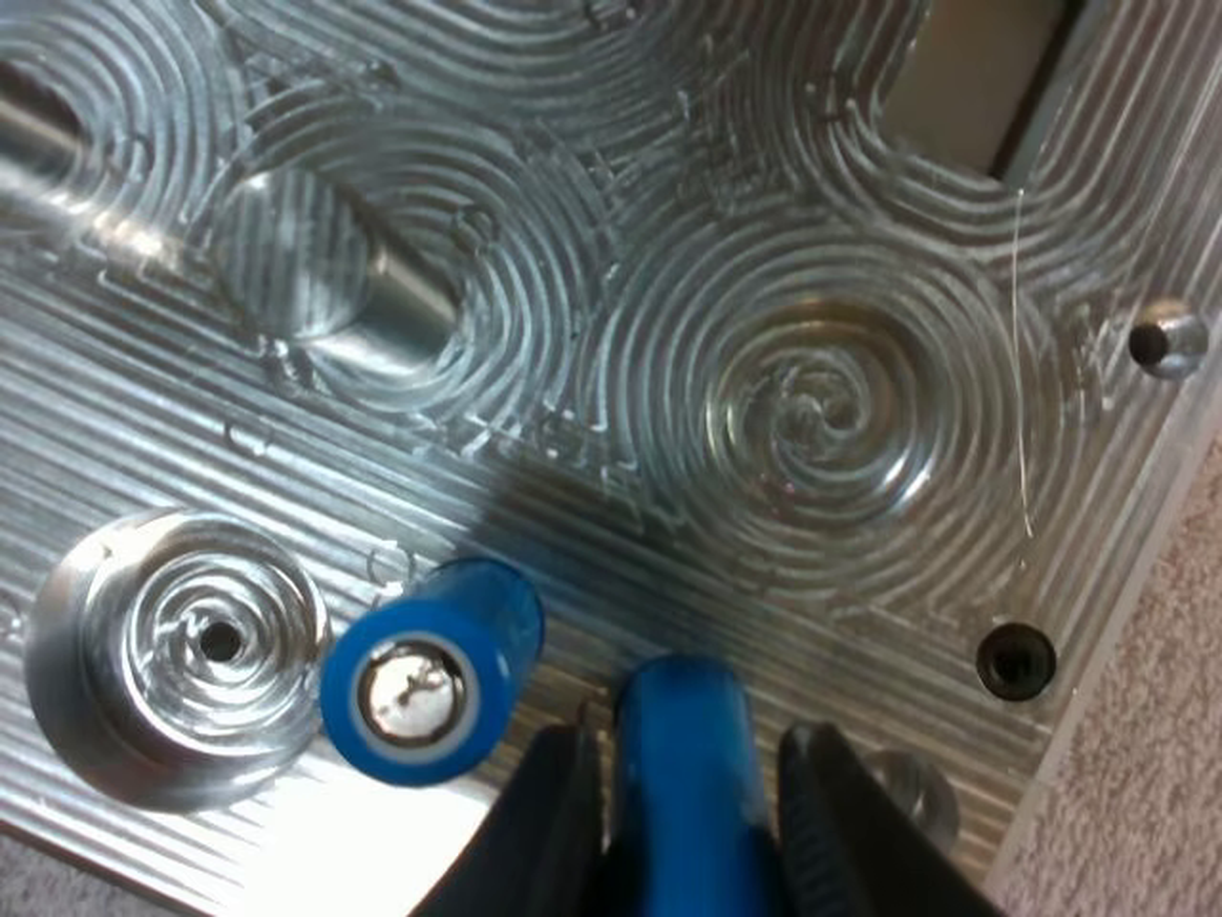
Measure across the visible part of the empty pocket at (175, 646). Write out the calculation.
Real span: about 4.1 cm
Edge pixels: (156, 811), (192, 510)
Apparent span = sqrt((192 - 156)^2 + (811 - 510)^2) = 303 px
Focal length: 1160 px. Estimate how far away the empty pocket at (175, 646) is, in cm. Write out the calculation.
Distance = focal length * real span / apparent span = 1160 * 4.1 / 303 = 15.7 cm
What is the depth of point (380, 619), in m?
0.111
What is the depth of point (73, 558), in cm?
15.5
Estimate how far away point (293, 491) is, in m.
0.155
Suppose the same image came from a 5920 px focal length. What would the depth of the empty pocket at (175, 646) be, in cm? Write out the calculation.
Distance = focal length * real span / apparent span = 5920 * 4.1 / 303 = 80.1 cm
